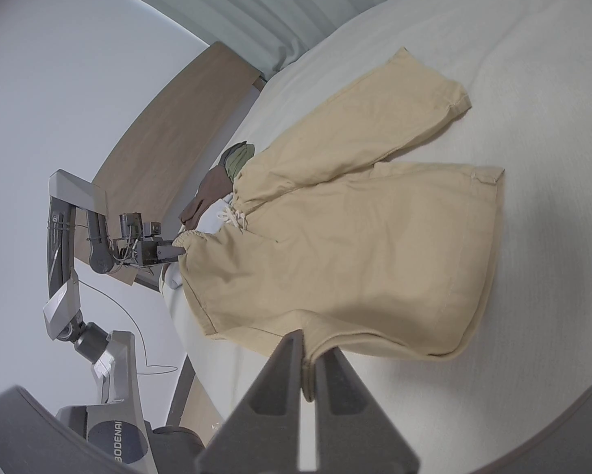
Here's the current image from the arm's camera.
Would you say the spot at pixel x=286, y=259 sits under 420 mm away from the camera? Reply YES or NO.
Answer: YES.
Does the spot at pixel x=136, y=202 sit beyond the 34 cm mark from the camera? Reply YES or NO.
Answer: YES.
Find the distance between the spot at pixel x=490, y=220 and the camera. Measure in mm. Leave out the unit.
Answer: 105
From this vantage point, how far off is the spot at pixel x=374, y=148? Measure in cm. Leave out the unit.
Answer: 20.4
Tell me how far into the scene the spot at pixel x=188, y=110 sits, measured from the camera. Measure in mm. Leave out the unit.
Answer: 981
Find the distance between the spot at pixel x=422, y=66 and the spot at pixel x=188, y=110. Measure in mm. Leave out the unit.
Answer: 1188
